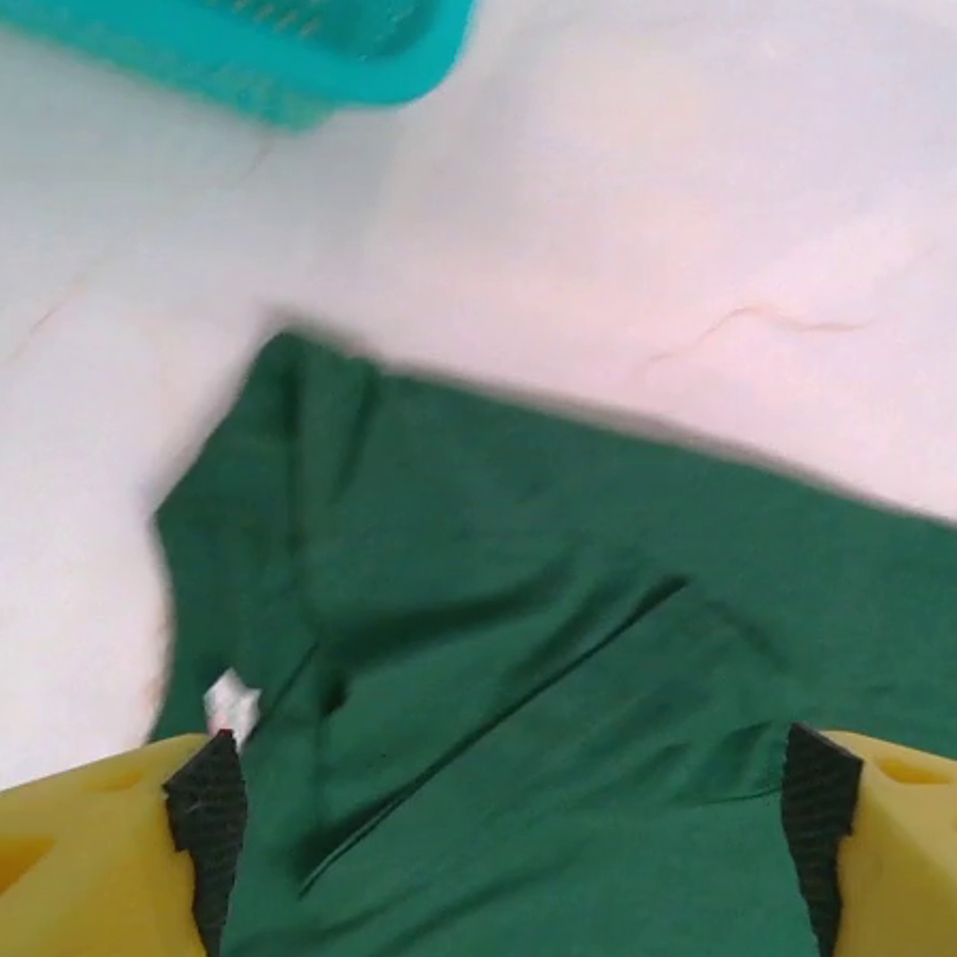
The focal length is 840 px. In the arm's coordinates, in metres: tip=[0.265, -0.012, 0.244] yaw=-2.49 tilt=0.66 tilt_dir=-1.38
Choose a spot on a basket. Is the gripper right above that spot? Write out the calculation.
Basket: at (286, 37)
Where the gripper would land: (309, 637)
Error right in the picture ≈ -0.019 m
Error up in the picture ≈ 0.174 m
Picture right, in the arm's axes = (cos(yaw), sin(yaw)) = (cos(-2.49), sin(-2.49)) = (-0.795, -0.606)
Picture up, in the arm's axes = (-sin(yaw), cos(yaw)) = (0.606, -0.795)
Move = error right * picture right + error up * picture up = -0.019 * (-0.795, -0.606) + 0.174 * (0.606, -0.795) = (0.121, -0.127) m
Goal = tip + move = (0.265, -0.012) + (0.121, -0.127) = (0.386, -0.139) m
Length of the move = sqrt(0.121^2 + (-0.127)^2) = 0.175 m
Lined up (within 0.02 m)? 0.175 >= 0.02, so no
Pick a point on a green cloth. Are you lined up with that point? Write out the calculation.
Green cloth: at (536, 640)
Where the gripper would land: (309, 637)
Error right in the picture ≈ 0.088 m
Error up in the picture ≈ -0.004 m
Picture right, in the arm's axes = (cos(yaw), sin(yaw)) = (cos(-2.49), sin(-2.49)) = (-0.795, -0.606)
Picture up, in the arm's axes = (-sin(yaw), cos(yaw)) = (0.606, -0.795)
Move = error right * picture right + error up * picture up = 0.088 * (-0.795, -0.606) + (-0.004) * (0.606, -0.795) = (-0.072, -0.050) m
Goal = tip + move = (0.265, -0.012) + (-0.072, -0.050) = (0.193, -0.062) m
Length of the move = sqrt((-0.072)^2 + (-0.050)^2) = 0.088 m
Lined up (within 0.02 m)? 0.088 >= 0.02, so no
